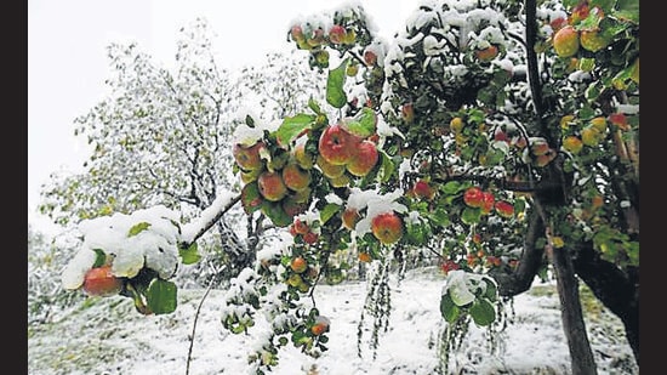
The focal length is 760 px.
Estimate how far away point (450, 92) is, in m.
4.155
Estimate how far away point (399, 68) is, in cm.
387.0
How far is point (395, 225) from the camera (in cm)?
305.3
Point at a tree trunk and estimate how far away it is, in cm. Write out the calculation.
Location: (573, 313)
Edges: (558, 249), (585, 374)
Size in pixels = √((585 - 558)² + (374 - 249)²) = 128 px
Physical size ≈ 75.3 cm
Distance from the camera = focal length · physical size / size in pixels = 760 · 75.3 / 128 = 447.1 cm
